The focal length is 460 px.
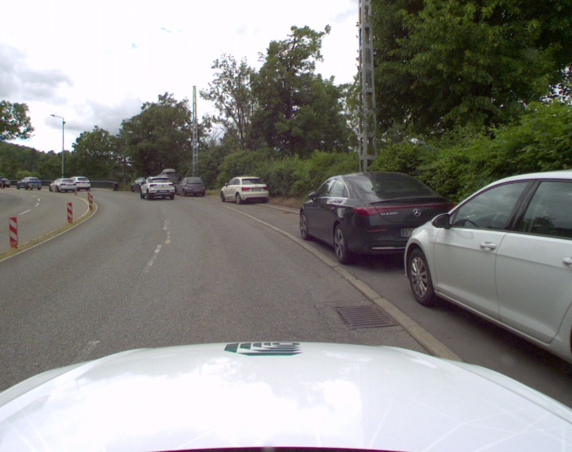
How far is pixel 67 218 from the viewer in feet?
56.1

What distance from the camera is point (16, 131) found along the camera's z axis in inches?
1175

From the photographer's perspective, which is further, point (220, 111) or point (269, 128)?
point (220, 111)

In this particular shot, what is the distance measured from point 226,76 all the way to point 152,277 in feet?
136

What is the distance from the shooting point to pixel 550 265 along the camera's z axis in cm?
319

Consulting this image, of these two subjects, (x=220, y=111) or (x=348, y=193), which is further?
(x=220, y=111)

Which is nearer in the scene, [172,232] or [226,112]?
[172,232]

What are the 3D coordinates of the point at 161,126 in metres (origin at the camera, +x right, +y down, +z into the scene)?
(-12.04, -9.42, 42.61)

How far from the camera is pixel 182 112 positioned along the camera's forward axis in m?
41.7

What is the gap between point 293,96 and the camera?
28.5m

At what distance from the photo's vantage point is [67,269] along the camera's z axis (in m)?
7.72

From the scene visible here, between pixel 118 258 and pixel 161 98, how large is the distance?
41219 millimetres

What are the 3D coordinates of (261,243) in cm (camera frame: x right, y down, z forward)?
(-59, 35, 1043)

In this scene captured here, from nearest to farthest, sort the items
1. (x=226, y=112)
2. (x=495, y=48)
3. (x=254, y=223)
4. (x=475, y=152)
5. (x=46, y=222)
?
(x=475, y=152) → (x=495, y=48) → (x=254, y=223) → (x=46, y=222) → (x=226, y=112)

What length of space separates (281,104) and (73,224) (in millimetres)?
17573

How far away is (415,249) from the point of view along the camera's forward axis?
528 cm

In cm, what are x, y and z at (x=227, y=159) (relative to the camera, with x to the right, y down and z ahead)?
(-464, -508, 3487)

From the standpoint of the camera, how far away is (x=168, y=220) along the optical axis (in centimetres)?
1600

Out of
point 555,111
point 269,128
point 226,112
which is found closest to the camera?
point 555,111

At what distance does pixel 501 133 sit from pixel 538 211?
4.15m

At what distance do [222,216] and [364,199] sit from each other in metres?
10.6

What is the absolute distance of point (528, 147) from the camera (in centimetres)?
655

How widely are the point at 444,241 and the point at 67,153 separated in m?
74.5
